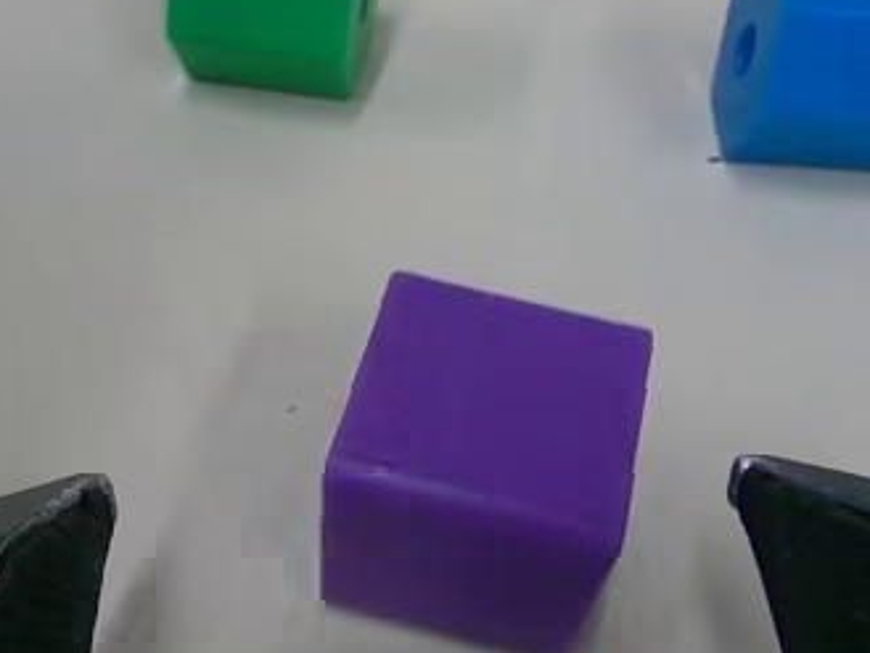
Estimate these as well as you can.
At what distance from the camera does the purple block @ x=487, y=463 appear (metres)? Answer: It's roughly 0.098 metres from the lens.
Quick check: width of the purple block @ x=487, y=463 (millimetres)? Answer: About 28 millimetres.
